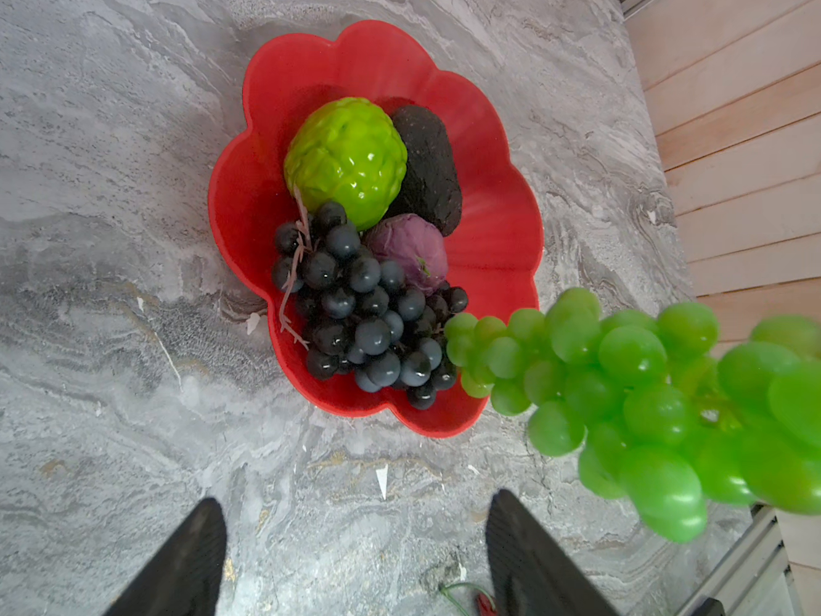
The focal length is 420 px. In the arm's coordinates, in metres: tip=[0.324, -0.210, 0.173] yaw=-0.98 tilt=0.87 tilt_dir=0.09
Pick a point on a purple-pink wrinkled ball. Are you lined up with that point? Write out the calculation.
Purple-pink wrinkled ball: at (406, 241)
Spot straight below the gripper: (207, 451)
Error right in the image ≈ 0.097 m
Error up in the image ≈ 0.112 m
Image right, in the arm's axes = (cos(yaw), sin(yaw)) = (cos(-0.98), sin(-0.98)) = (0.557, -0.830)
Image up, in the arm's axes = (-sin(yaw), cos(yaw)) = (0.830, 0.557)
Move = error right × image right + error up × image up = 0.097 × (0.557, -0.830) + 0.112 × (0.830, 0.557) = (0.147, -0.018) m
Target = tip + move = (0.324, -0.210) + (0.147, -0.018) = (0.471, -0.228) m
Length of the move = √(0.147² + (-0.018)²) = 0.148 m
Lined up (within 0.02 m)? 0.148 ≥ 0.02, so no
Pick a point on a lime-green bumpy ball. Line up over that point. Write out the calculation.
Lime-green bumpy ball: at (349, 153)
Spot straight below the gripper: (207, 451)
Error right in the image ≈ 0.047 m
Error up in the image ≈ 0.145 m
Image right, in the arm's axes = (cos(yaw), sin(yaw)) = (cos(-0.98), sin(-0.98)) = (0.557, -0.830)
Image up, in the arm's axes = (-sin(yaw), cos(yaw)) = (0.830, 0.557)
Move = error right × image right + error up × image up = 0.047 × (0.557, -0.830) + 0.145 × (0.830, 0.557) = (0.147, 0.042) m
Target = tip + move = (0.324, -0.210) + (0.147, 0.042) = (0.471, -0.168) m
Length of the move = √(0.147² + 0.042²) = 0.153 m
Lined up already (within 0.02 m)? 0.153 ≥ 0.02, so no
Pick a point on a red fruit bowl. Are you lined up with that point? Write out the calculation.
Red fruit bowl: at (303, 71)
Spot straight below the gripper: (207, 451)
Error right in the image ≈ 0.030 m
Error up in the image ≈ 0.208 m
Image right, in the arm's axes = (cos(yaw), sin(yaw)) = (cos(-0.98), sin(-0.98)) = (0.557, -0.830)
Image up, in the arm's axes = (-sin(yaw), cos(yaw)) = (0.830, 0.557)
Move = error right × image right + error up × image up = 0.030 × (0.557, -0.830) + 0.208 × (0.830, 0.557) = (0.189, 0.091) m
Target = tip + move = (0.324, -0.210) + (0.189, 0.091) = (0.513, -0.119) m
Length of the move = √(0.189² + 0.091²) = 0.210 m
Lined up (within 0.02 m)? 0.210 ≥ 0.02, so no
